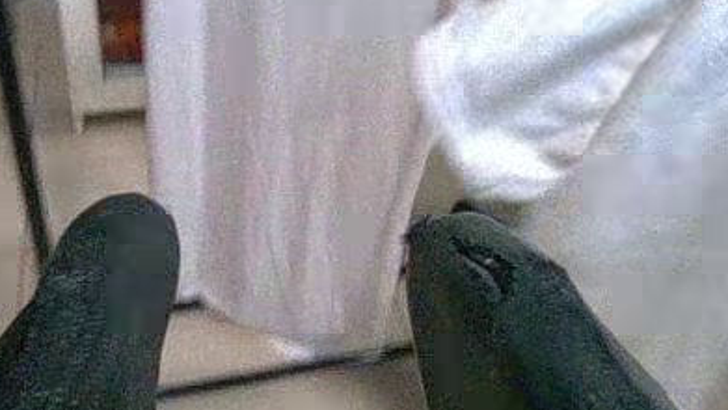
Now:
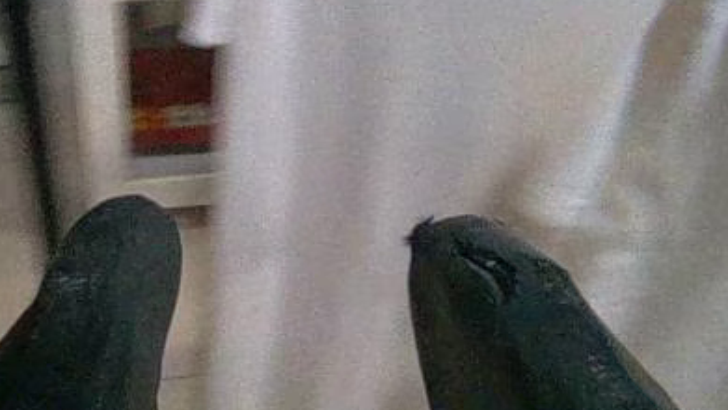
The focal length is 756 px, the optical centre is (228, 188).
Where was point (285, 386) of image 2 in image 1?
[219, 223]
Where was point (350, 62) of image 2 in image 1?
out of view
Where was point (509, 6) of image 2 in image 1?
out of view
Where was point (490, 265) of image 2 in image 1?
on the gripper
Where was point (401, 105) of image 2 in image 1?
out of view
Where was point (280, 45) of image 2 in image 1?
out of view
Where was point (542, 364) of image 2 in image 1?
on the gripper
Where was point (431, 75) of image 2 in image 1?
out of view
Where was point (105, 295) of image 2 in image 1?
on the gripper
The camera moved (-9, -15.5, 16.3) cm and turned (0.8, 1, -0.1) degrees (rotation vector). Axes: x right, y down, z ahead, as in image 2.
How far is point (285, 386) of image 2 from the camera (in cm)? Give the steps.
Match in image 1: (219, 223)
Lens distortion: small
Corrected for the turn = (219, 223) rotated by (-0.8, -1, 0.1) degrees = (206, 234)
Shift in y = 234 − 386 = -152 px
Pixels from centre = 234 − 188 = 46 px
Depth = (focal length × move down − pixels from centre × move ahead) / shift = (756 × (-15.5) − 46 × 16.3) / (-152) = (-11718 − 749.8) / (-152) = -12467.8 / (-152) = 82.0 cm
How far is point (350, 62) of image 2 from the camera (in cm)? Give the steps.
Match in image 1: out of view, so can't triangulate
Estimated depth ≈ 54.9 cm
